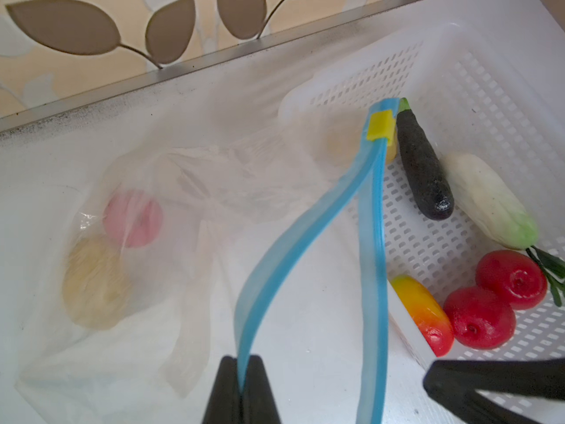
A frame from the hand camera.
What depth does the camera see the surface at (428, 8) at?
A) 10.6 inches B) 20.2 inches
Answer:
B
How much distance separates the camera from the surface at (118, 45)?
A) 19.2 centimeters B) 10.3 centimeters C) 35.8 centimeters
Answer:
C
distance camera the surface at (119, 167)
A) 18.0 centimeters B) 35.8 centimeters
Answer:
B
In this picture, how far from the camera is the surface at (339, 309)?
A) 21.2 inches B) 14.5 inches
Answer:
B
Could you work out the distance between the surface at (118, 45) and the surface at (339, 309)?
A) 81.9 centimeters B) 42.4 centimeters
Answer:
B
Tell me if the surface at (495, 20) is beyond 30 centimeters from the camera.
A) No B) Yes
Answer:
B
